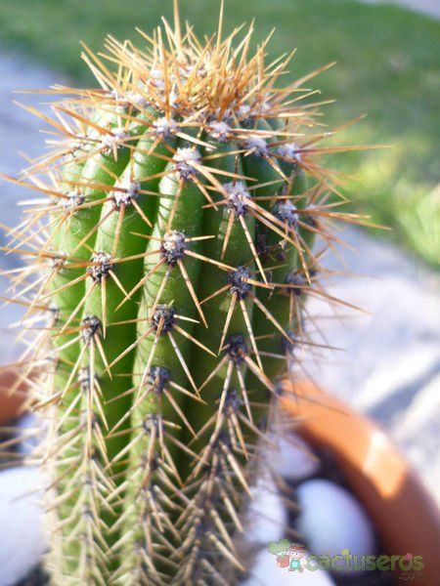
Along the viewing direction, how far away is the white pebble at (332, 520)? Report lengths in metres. 0.371 m
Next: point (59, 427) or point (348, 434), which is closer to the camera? Point (59, 427)
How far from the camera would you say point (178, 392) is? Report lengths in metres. 0.283 m
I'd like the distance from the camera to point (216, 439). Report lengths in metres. 0.294 m
